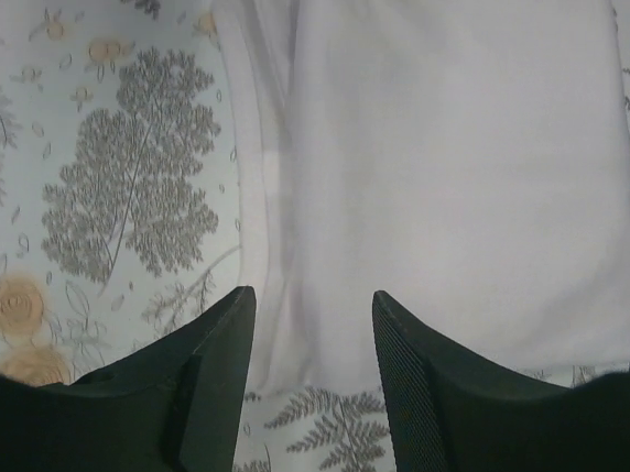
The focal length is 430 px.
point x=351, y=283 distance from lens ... 20.4 cm.
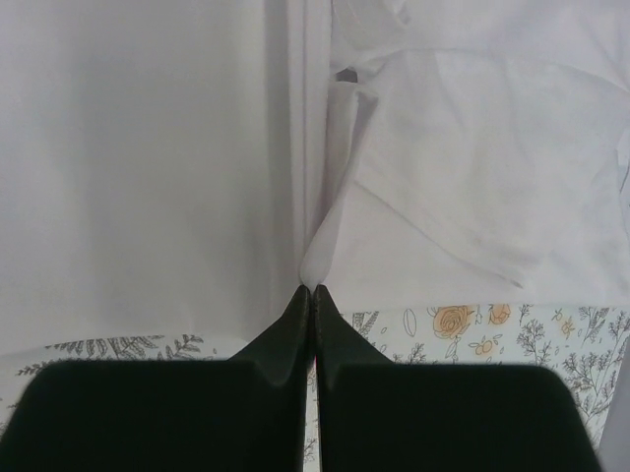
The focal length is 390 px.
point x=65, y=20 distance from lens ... 14.9 cm.
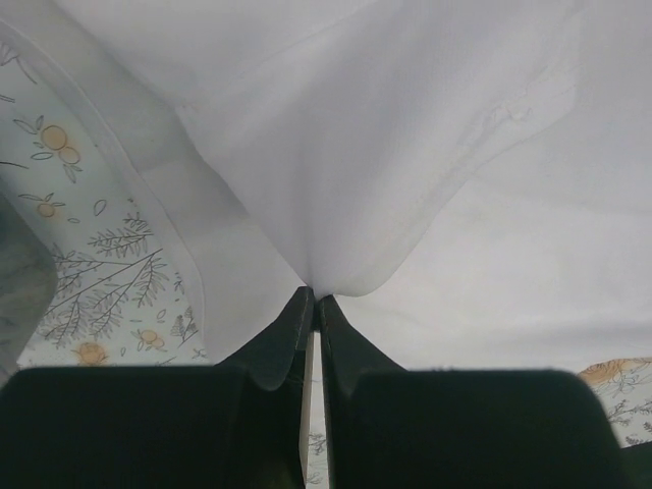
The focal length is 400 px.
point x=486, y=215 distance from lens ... 21.8 cm.
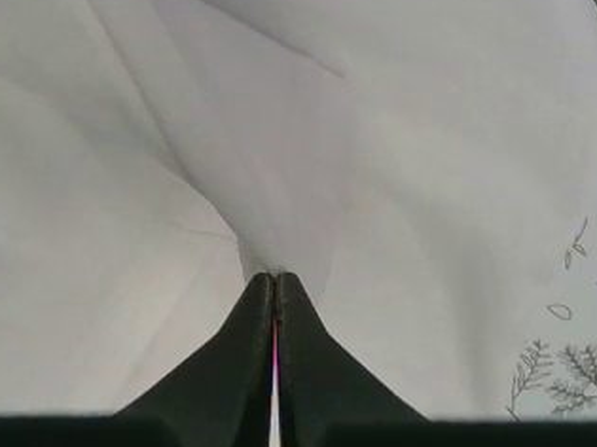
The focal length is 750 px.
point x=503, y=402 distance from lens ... 28.9 cm.
